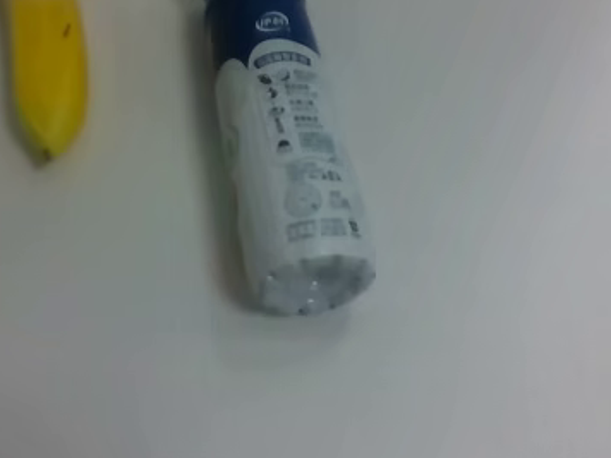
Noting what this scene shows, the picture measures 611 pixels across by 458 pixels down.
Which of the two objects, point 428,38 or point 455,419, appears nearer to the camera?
point 455,419

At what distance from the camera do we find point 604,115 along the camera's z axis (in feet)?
1.567

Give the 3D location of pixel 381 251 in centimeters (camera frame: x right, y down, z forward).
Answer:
(3.1, 0.9, 43.1)

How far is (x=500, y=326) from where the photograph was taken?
416 millimetres

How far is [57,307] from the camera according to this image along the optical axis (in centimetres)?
40.7

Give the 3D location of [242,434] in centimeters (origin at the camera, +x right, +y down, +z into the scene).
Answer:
(-2.3, 7.5, 38.4)

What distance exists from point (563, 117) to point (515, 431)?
154 millimetres

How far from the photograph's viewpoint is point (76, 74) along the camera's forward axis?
17.49 inches

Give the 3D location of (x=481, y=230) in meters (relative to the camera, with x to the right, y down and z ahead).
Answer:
(0.073, 0.001, 0.440)

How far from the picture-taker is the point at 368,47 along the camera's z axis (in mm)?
491

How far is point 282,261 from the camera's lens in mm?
376

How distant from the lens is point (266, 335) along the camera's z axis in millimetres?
407

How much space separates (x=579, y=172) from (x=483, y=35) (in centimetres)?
8.5

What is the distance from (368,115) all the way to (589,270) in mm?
116

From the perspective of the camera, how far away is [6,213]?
428 mm

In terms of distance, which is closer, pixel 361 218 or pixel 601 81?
pixel 361 218

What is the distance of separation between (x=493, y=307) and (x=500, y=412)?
0.145ft

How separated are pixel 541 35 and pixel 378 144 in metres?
0.106

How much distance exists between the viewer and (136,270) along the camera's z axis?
418 millimetres

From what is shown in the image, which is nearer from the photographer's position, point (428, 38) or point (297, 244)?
point (297, 244)

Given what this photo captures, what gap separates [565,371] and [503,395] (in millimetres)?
27
